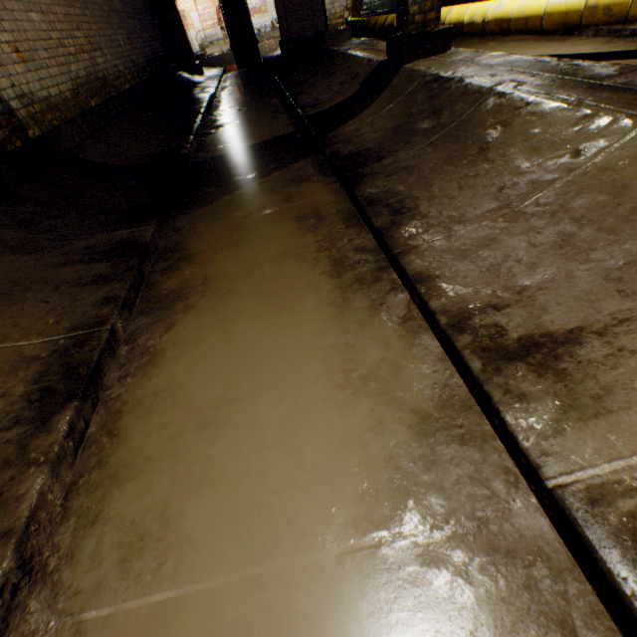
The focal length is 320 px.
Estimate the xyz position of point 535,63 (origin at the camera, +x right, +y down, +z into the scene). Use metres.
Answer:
(1.90, -2.23, 2.79)

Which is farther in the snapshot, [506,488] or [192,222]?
[192,222]

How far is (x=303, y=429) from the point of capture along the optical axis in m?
1.27

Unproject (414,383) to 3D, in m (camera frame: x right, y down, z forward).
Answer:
(0.40, 0.27, 1.32)

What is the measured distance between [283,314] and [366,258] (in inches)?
25.9

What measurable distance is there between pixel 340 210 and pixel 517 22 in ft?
15.9

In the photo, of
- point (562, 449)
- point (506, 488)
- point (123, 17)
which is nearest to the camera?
point (562, 449)

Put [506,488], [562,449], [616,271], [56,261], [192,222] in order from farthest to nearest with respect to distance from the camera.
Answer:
[192,222] > [56,261] > [616,271] > [506,488] > [562,449]

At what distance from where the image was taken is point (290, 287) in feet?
6.39

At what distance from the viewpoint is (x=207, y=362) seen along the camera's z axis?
162cm

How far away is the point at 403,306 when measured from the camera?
65.1 inches

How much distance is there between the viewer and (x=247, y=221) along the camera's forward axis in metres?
2.72

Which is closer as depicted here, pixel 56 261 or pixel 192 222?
pixel 56 261

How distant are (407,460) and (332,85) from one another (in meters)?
6.14

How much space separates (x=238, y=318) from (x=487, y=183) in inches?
68.3

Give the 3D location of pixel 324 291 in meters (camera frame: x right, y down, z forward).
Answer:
(0.04, -0.16, 1.86)

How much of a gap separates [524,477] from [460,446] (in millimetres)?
195

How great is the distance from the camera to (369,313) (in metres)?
1.66

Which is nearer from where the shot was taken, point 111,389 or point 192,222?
point 111,389

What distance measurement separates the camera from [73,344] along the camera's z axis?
1720mm

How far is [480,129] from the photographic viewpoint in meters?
2.34

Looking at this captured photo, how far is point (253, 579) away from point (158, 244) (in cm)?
253

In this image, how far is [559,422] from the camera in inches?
38.7
